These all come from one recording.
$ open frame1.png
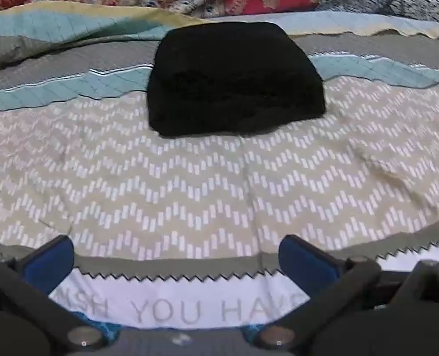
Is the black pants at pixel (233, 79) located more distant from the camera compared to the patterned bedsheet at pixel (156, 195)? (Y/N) Y
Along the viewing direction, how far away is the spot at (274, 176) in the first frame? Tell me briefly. About 318 millimetres.
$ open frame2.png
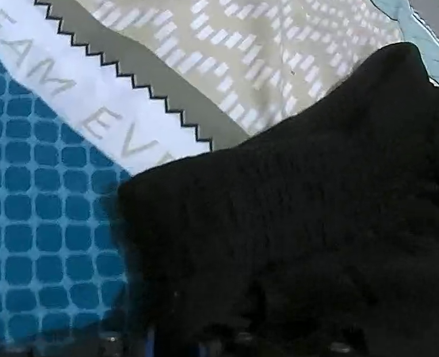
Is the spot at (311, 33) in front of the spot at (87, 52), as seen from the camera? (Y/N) N
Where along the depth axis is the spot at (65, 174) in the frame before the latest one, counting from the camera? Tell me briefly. 321 millimetres or so.
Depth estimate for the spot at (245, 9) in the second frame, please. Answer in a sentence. It's about 247 millimetres away.
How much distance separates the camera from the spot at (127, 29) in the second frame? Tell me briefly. Depth: 202 millimetres.
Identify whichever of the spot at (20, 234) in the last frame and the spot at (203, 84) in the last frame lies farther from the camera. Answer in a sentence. The spot at (203, 84) in the last frame lies farther out.
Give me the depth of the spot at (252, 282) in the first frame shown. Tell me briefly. Close to 236 millimetres.
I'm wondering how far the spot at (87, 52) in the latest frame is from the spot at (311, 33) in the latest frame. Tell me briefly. 158 millimetres
